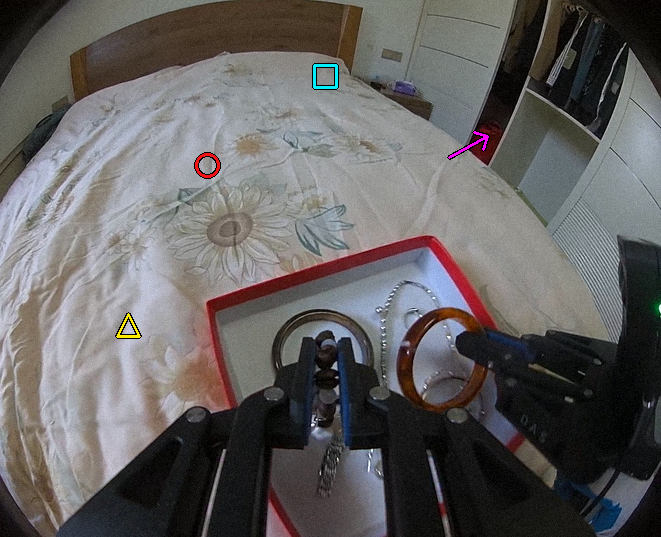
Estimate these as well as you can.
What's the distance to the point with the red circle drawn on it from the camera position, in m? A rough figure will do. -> around 0.32 meters
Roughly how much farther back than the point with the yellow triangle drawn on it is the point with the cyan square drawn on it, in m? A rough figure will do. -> around 0.67 meters
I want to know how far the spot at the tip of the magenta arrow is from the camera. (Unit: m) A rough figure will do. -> around 1.10 meters
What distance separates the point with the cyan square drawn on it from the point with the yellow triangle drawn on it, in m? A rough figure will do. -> around 1.15 meters
